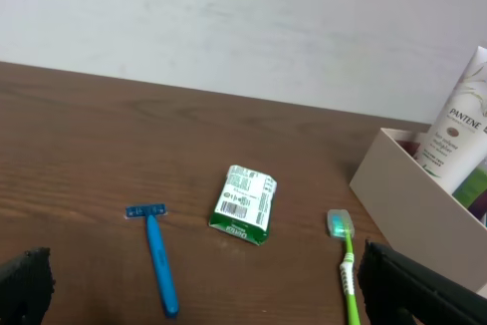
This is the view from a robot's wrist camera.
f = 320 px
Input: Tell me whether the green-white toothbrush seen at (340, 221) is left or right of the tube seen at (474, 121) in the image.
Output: left
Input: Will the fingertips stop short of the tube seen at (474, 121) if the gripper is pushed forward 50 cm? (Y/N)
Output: N
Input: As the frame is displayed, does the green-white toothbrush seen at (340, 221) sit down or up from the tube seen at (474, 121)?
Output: down
